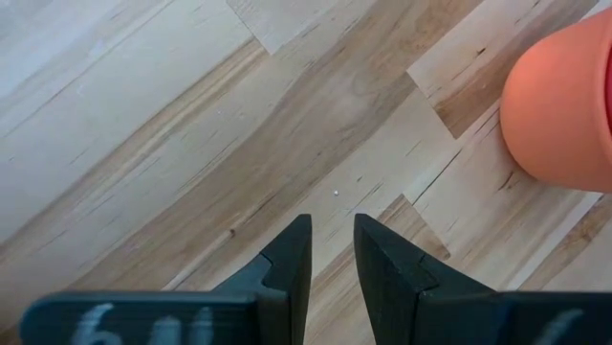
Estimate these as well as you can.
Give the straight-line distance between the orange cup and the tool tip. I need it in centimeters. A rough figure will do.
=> 10
